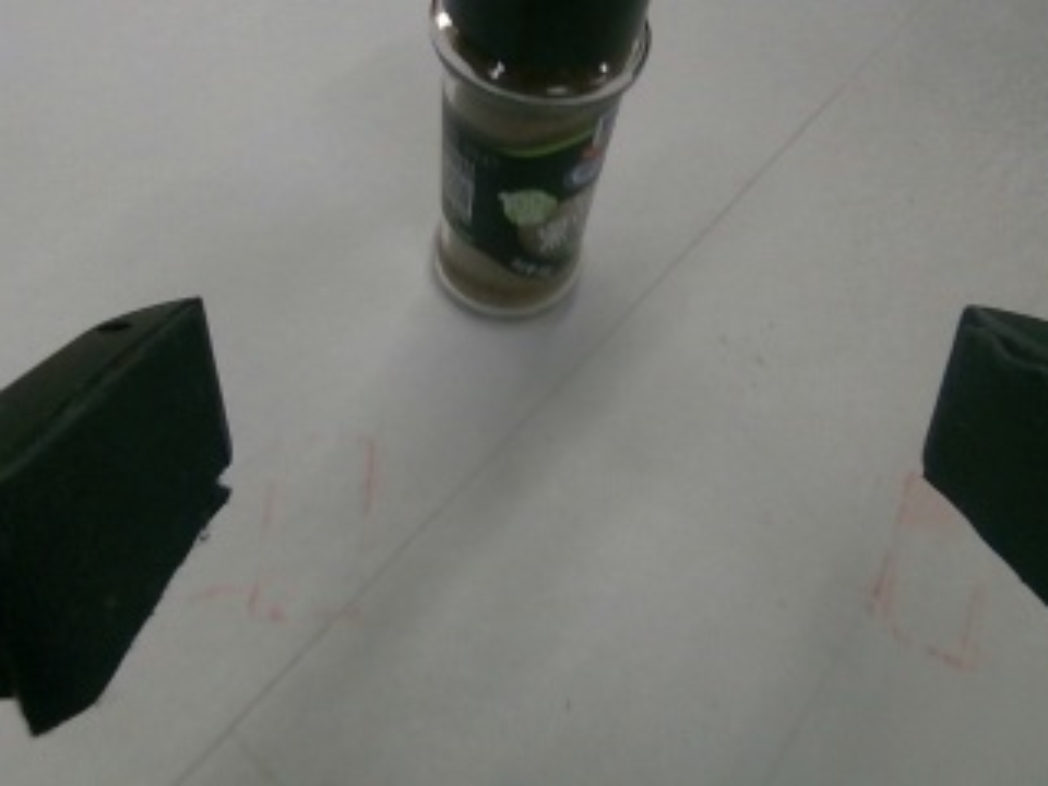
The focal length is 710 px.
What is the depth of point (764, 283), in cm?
21.1
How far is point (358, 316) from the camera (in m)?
0.19
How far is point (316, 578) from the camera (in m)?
0.16
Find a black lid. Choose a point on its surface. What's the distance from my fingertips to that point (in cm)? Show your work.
Where the fingertips would meet: pixel (565, 362), depth ≈ 10.8 cm
Black lid: pixel (545, 34), depth ≈ 11.8 cm
Forward = object depth - fingertip depth = 11.8 - 10.8 = 1.0 cm
Right of the fingertips ≈ -0.3 cm
Down from the fingertips ≈ -5.5 cm
Straight-line distance = √(forward² + right² + down²) = √(1.0² + (-0.3)² + (-5.5)²) = 5.6 cm
